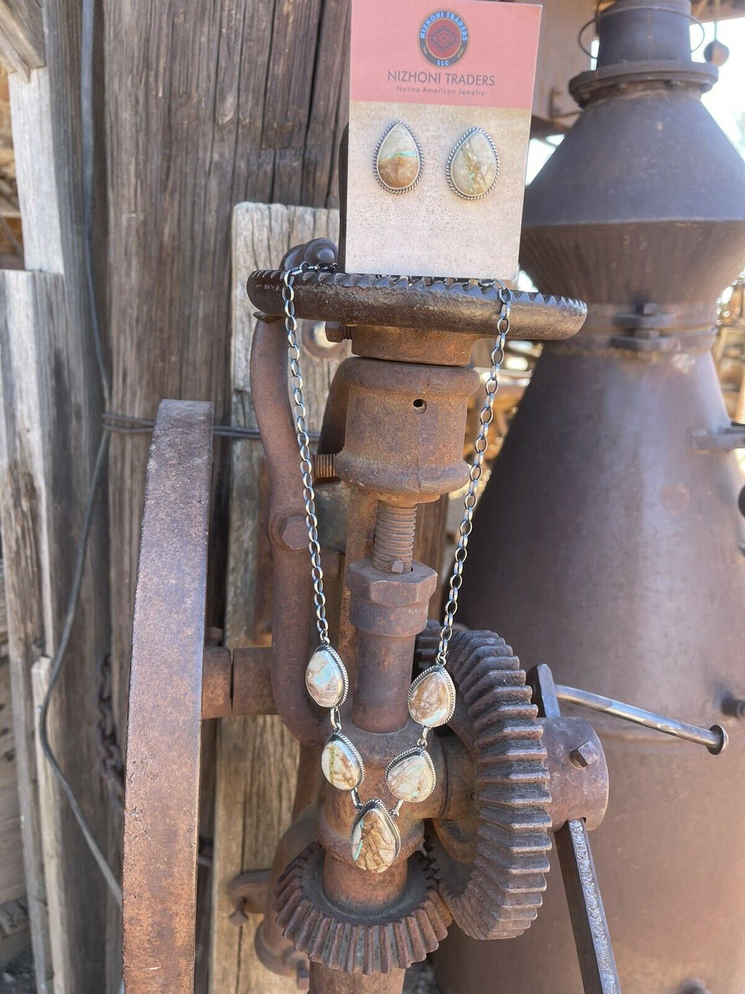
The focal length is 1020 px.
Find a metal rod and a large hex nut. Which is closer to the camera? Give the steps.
Metal rod: at (645, 718), depth ≈ 46.8 cm
Large hex nut: at (390, 599), depth ≈ 38.7 cm
Compare the depths: 38.7 < 46.8
Answer: large hex nut
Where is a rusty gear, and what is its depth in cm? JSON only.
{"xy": [501, 795], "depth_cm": 38.4}
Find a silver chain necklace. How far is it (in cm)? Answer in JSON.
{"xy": [332, 665], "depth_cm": 38.7}
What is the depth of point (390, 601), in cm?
38.7
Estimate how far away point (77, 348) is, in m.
0.620
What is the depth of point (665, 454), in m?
0.624
